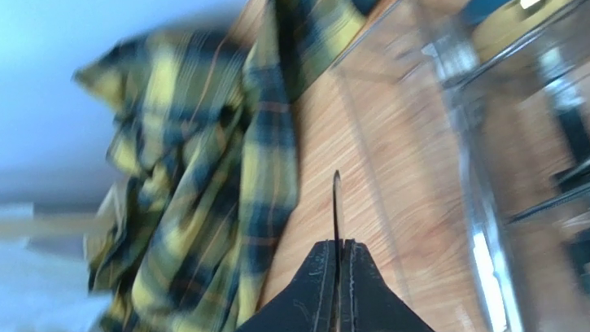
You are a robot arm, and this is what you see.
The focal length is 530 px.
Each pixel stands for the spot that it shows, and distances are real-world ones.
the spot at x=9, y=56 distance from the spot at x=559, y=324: 60.9cm
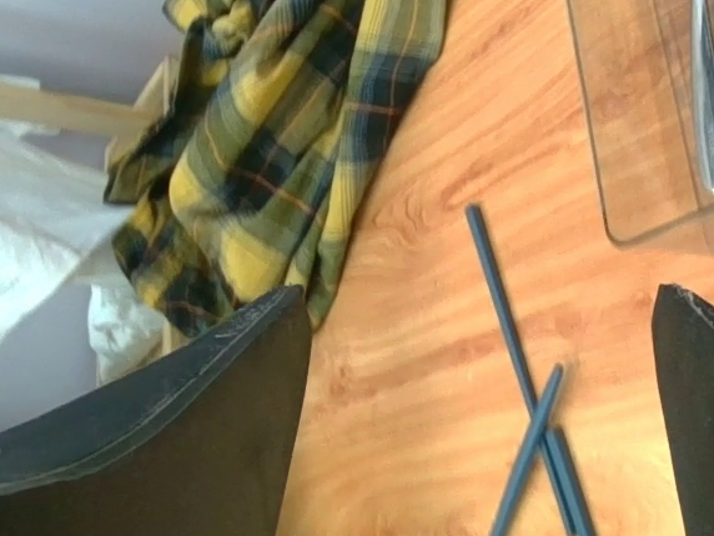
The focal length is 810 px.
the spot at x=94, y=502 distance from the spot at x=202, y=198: 55.9cm
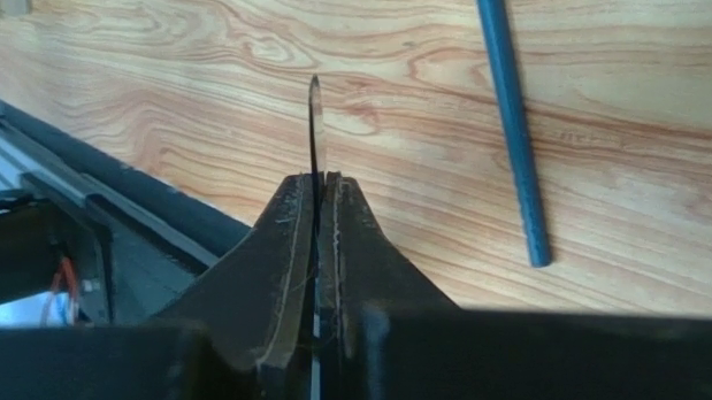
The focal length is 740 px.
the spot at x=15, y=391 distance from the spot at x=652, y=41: 14.3cm
